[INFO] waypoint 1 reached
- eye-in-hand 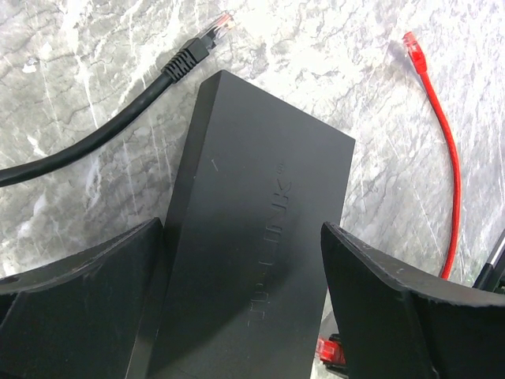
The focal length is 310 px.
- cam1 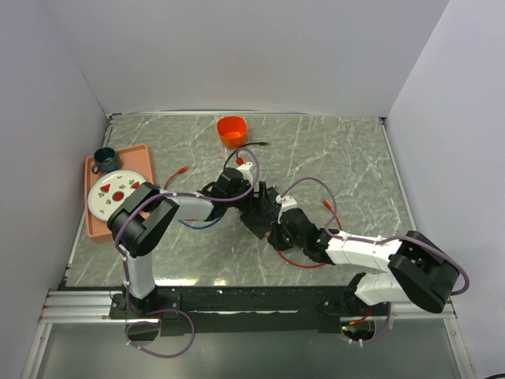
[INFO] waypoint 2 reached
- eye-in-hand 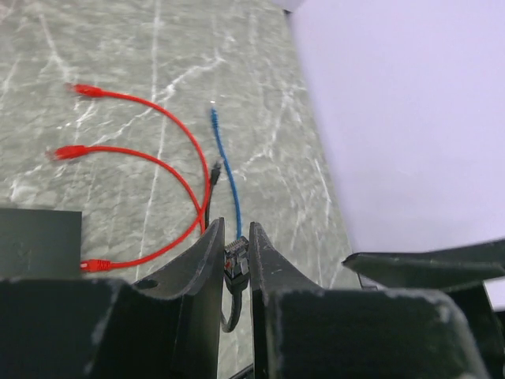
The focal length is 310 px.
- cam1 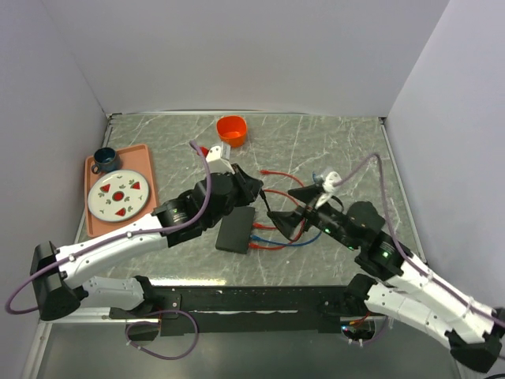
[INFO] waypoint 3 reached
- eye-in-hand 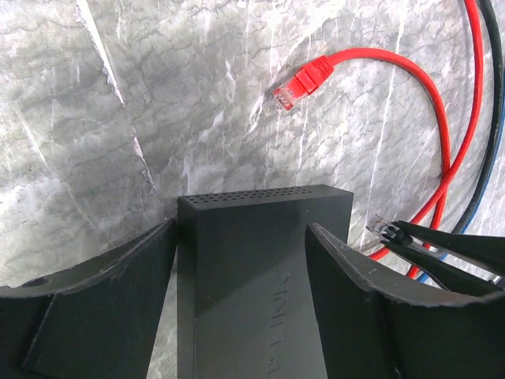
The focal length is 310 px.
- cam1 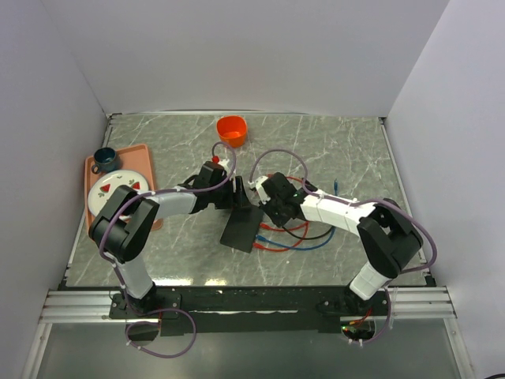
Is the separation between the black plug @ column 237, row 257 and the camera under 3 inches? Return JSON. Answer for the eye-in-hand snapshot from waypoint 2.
{"estimate": false}
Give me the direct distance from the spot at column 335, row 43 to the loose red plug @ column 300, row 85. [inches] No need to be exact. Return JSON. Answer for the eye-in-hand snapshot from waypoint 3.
{"estimate_in": 2}
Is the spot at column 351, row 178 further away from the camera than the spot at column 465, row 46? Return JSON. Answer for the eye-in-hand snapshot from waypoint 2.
{"estimate": true}
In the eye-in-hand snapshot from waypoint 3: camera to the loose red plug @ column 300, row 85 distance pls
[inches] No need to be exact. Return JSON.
{"estimate_in": 6}
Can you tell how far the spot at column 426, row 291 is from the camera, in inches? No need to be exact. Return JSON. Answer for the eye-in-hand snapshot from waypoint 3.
{"estimate_in": 3}
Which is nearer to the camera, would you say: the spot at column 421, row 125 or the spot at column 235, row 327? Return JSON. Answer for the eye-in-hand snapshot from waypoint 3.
{"estimate": "spot at column 235, row 327"}
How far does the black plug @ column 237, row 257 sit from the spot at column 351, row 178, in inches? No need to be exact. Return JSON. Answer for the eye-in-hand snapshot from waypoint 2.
{"estimate_in": 25}
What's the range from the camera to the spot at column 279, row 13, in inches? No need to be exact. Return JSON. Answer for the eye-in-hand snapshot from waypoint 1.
{"estimate_in": 8}
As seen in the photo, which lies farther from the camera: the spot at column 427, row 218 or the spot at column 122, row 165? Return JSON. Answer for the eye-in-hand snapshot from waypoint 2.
{"estimate": "spot at column 427, row 218"}
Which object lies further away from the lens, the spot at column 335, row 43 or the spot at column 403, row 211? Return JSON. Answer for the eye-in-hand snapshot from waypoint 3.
{"estimate": "spot at column 403, row 211"}
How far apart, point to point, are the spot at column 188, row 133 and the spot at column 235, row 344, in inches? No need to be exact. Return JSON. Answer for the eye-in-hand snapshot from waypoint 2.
{"estimate_in": 13}
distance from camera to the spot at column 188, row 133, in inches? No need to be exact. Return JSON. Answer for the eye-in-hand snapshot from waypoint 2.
{"estimate_in": 19}
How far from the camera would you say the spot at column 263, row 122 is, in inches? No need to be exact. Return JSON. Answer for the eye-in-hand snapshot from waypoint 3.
{"estimate_in": 7}
